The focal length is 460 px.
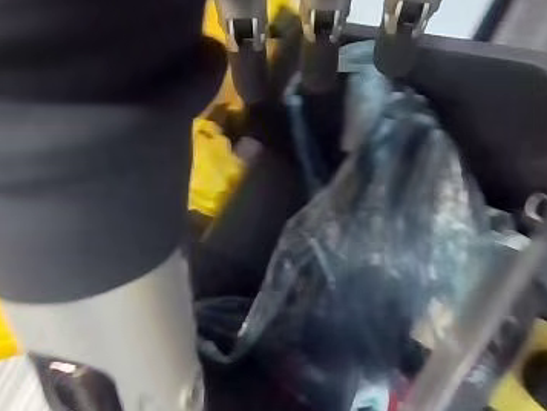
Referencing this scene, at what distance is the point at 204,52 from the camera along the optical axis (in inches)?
2.55

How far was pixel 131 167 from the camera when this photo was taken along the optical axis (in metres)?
0.068

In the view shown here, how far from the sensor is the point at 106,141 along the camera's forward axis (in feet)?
0.200

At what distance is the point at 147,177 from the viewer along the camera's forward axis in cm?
7.2

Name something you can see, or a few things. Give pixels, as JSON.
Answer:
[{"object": "bag", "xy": [396, 241]}]

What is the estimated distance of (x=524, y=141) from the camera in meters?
0.293

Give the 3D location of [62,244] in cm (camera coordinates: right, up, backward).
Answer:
(-3.3, -0.6, -7.3)

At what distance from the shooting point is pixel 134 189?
0.237 ft

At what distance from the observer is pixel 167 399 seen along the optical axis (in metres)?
0.119

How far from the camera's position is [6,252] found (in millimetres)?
72

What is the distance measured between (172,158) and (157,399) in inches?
2.46

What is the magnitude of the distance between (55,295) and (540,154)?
0.955 ft

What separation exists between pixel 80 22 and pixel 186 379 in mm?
95

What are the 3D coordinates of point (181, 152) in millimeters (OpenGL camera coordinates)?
(-15, 9, -75)

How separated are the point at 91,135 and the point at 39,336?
4.6cm
